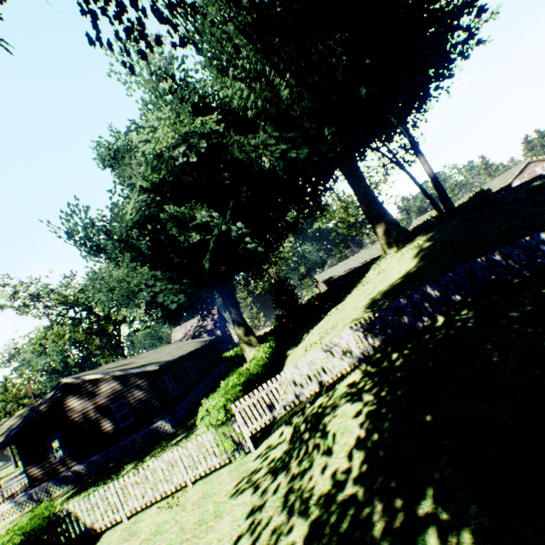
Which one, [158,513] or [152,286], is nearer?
[158,513]

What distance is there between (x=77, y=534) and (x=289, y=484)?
28.0 feet

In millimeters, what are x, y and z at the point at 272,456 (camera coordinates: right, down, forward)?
(14, 5898, 8758)

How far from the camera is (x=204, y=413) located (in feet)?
32.9

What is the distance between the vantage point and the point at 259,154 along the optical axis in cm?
2156

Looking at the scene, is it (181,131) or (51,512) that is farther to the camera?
(181,131)

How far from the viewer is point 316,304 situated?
149 ft

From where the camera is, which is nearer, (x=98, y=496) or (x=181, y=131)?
(x=98, y=496)

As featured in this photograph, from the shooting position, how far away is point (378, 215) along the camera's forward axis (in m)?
24.7

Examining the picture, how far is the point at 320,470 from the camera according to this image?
22.5 ft

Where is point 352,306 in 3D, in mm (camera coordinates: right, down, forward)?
(5551, 2320, 18797)

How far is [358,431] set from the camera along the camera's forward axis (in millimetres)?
7125

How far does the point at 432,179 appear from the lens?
23562 millimetres

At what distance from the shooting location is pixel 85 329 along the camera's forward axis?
1757 inches

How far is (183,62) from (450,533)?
26187mm

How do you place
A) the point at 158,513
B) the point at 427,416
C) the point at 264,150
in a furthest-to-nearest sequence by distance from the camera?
the point at 264,150 > the point at 158,513 > the point at 427,416

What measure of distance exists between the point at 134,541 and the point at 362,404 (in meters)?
7.91

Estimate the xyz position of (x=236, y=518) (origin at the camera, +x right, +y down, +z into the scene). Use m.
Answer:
(-0.90, 6.10, 6.77)

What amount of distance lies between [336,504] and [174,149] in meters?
20.5

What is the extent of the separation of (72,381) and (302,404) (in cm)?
1795

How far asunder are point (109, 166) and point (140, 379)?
18.7 metres

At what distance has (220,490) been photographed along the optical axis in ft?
27.4

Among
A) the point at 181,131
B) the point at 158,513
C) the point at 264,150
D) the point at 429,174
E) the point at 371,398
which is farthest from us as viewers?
the point at 429,174
